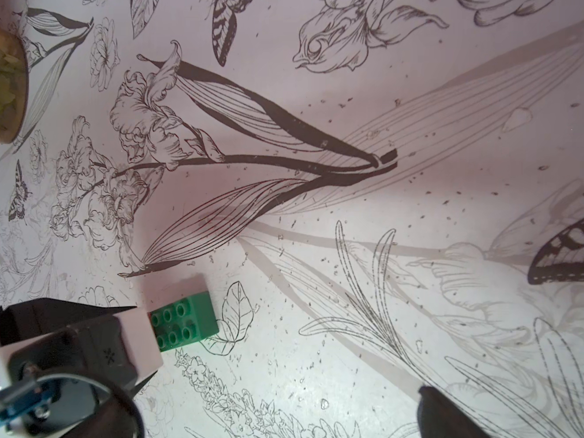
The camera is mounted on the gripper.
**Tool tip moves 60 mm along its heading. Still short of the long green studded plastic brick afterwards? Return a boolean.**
true

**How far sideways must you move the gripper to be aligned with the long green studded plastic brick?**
left: 70 mm

